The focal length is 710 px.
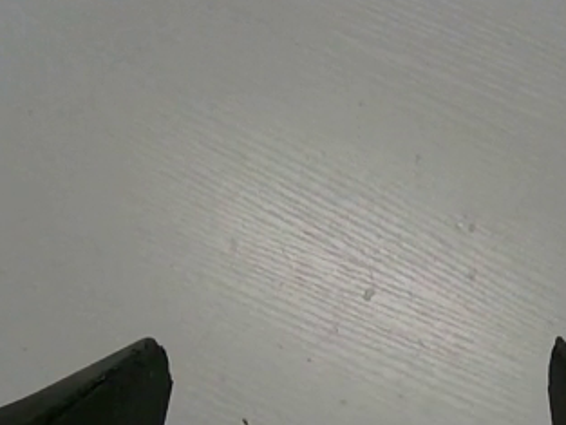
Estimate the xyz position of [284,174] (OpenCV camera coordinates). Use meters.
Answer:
(0.002, -0.017, 0.334)

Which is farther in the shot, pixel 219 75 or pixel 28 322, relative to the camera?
pixel 219 75

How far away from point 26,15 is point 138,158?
0.094m

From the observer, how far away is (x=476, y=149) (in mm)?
328

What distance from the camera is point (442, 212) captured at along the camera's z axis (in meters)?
0.320

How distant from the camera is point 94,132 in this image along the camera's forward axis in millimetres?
350

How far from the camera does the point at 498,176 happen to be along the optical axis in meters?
0.323

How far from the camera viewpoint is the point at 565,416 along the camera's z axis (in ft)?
0.425

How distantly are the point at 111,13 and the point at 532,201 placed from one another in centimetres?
22.2

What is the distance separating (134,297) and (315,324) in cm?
8.1

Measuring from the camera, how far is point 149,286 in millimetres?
325

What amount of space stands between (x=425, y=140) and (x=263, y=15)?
0.331ft

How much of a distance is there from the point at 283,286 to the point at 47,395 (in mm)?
208

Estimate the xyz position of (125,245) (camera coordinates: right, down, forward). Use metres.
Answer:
(-0.070, 0.015, 0.332)

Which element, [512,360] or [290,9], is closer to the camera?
[512,360]

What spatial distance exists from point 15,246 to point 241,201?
10.3 cm

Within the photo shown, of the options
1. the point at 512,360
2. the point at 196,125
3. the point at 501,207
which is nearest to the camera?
the point at 512,360

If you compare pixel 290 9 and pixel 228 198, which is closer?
pixel 228 198

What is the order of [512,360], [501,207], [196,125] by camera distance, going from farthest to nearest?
[196,125] → [501,207] → [512,360]

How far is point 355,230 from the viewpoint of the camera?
0.322m

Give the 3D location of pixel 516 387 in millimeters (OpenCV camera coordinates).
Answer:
(101, 76, 294)

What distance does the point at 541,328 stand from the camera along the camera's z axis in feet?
0.984

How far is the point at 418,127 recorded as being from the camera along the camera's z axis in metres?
0.334
